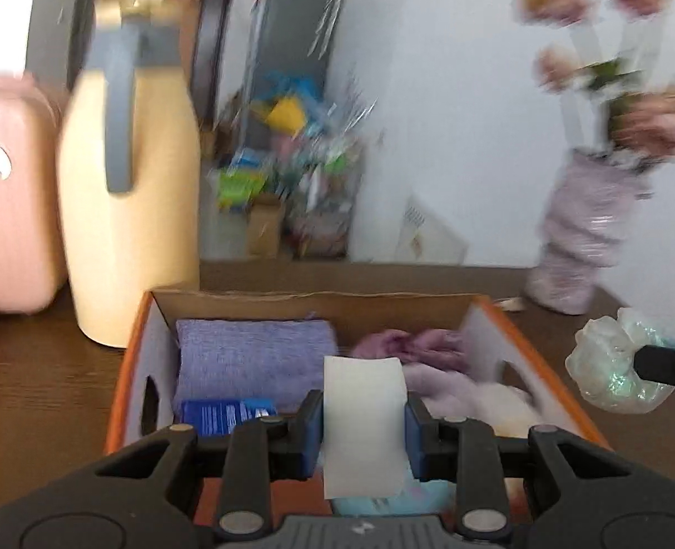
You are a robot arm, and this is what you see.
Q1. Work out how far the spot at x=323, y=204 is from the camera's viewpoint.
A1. 204 centimetres.

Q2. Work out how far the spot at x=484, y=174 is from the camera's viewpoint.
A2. 110 centimetres.

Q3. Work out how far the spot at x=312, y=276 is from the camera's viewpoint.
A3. 51 centimetres.

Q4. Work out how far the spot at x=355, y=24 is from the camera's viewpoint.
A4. 212 centimetres.

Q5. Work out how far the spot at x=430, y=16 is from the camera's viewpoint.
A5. 135 centimetres.

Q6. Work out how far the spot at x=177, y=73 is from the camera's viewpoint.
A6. 30 centimetres.

